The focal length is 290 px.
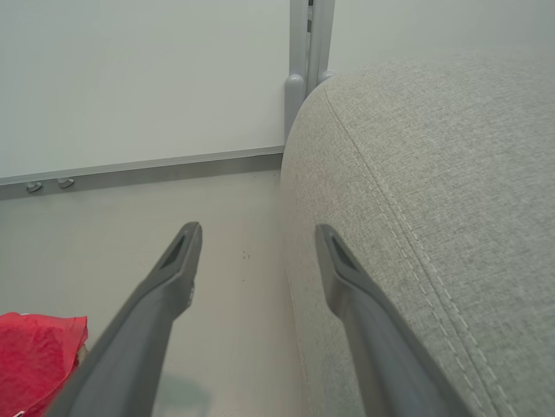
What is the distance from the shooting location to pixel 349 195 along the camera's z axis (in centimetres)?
19.6

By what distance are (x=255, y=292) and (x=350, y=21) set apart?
494 millimetres

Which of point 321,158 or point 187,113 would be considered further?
point 187,113

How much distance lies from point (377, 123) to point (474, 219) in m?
0.10

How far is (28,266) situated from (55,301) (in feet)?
0.40

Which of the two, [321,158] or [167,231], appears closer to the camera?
[321,158]

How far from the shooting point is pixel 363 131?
0.22 meters

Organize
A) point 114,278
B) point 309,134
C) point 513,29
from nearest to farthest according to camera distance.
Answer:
point 309,134
point 114,278
point 513,29

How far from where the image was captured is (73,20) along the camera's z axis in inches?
16.43

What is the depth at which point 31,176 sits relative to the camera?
23.36 inches

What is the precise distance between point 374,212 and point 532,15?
2.164 feet

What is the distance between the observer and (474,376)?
11.0cm

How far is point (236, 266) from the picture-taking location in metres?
0.51

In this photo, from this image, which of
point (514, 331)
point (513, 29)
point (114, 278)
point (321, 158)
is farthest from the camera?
point (513, 29)

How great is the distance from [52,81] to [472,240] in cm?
65.3

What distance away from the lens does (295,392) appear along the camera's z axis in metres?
0.37

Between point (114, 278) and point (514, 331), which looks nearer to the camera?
point (514, 331)

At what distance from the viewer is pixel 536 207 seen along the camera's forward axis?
0.450 ft

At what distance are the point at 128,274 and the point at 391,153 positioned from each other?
1.580 ft

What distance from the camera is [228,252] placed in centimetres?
52.8

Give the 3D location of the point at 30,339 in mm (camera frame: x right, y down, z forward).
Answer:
(-263, 141, 269)

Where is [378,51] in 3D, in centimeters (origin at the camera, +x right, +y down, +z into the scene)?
(18.8, -29.3, 54.3)

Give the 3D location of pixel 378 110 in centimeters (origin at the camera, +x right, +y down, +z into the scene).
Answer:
(7.8, -7.5, 22.5)
